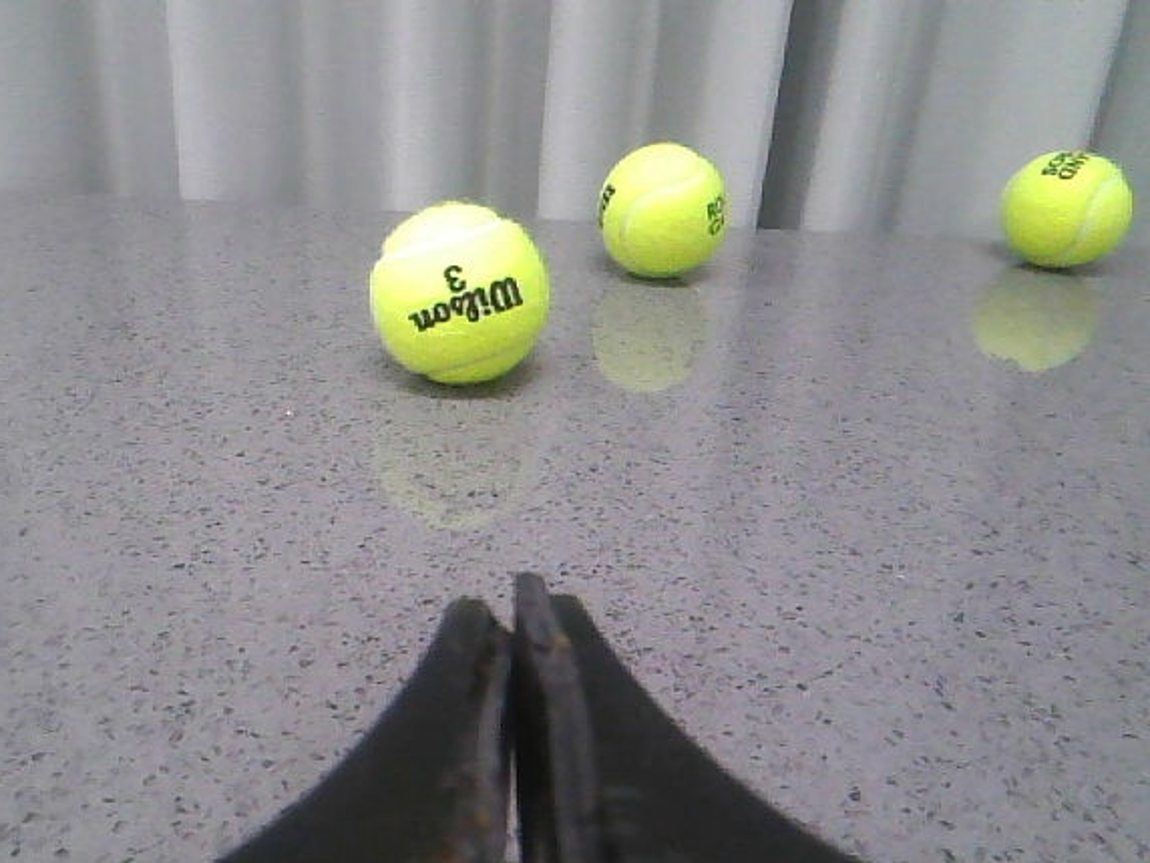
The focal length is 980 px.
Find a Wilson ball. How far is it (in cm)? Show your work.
Position in the image: (459, 290)
Opposite edges: (459, 202), (459, 383)
Apparent size = 383 - 202 = 181 px
Actual size ≈ 7.0 cm
Distance from the camera = focal length · actual size / apparent size = 980 · 7.0 / 181 = 37.9 cm
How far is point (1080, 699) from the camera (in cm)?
23.3
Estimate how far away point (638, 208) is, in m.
0.505
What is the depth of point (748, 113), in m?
0.626
